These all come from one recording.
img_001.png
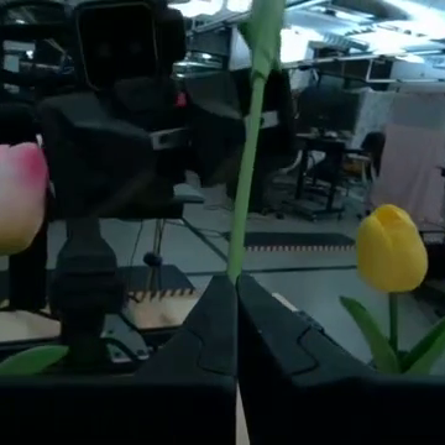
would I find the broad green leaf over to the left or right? right
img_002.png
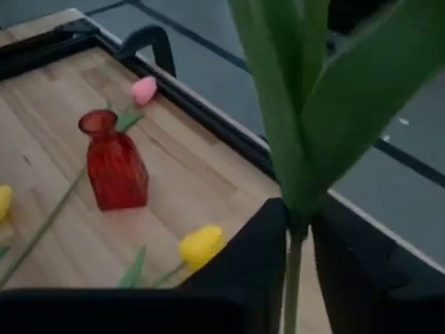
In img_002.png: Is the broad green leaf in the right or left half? right
